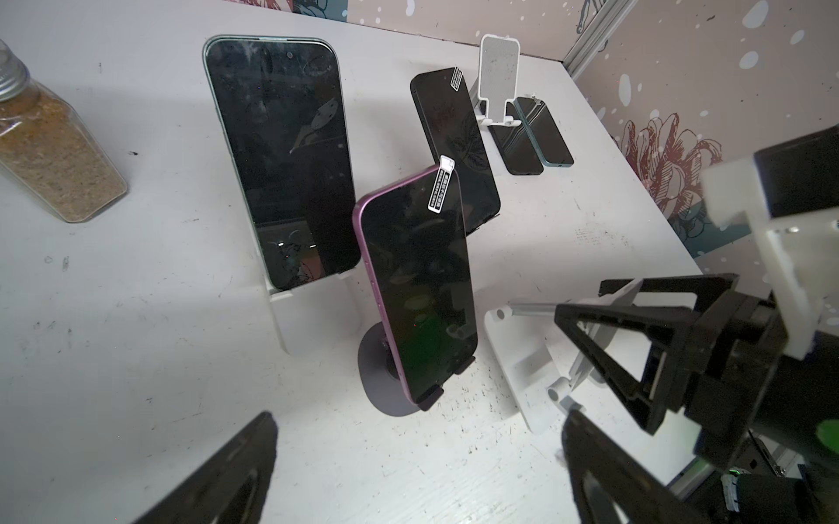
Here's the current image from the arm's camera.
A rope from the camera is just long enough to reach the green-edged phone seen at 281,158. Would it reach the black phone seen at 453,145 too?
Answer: no
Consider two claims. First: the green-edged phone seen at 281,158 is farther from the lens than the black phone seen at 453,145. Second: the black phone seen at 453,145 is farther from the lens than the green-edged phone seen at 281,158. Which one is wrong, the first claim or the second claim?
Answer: the first claim
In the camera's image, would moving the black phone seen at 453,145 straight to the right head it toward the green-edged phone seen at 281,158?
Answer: no
